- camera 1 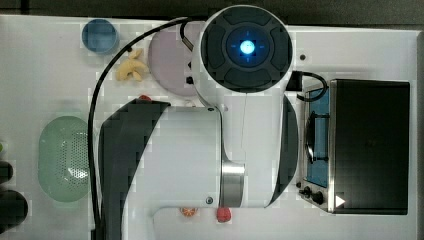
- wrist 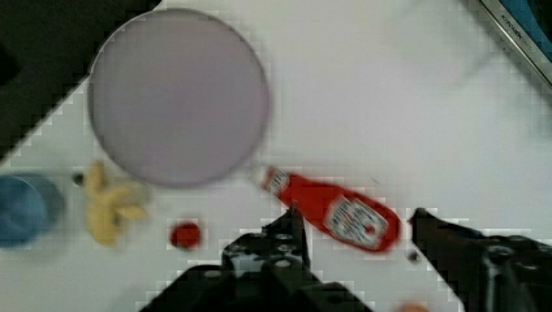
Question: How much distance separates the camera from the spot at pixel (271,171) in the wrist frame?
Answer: The camera is 0.566 meters from the spot at pixel (271,171) in the wrist frame.

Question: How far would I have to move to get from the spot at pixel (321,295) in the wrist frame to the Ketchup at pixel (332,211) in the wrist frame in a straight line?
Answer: Roughly 0.465 meters in a straight line.

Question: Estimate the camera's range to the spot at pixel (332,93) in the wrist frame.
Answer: The spot at pixel (332,93) in the wrist frame sits about 0.575 meters away.

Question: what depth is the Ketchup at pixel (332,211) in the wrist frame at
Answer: Roughly 0.545 meters from the viewpoint.

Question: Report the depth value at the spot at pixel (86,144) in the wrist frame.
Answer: The depth is 0.558 meters.

